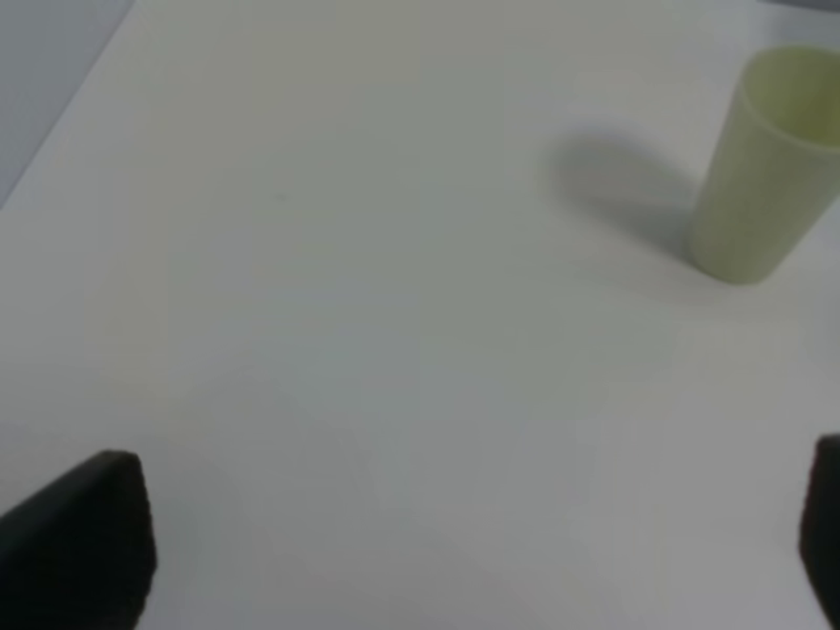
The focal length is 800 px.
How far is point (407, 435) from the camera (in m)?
0.386
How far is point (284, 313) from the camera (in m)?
0.433
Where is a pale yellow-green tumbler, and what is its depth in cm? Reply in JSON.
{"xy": [768, 163], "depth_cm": 37.6}
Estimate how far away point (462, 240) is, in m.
0.473
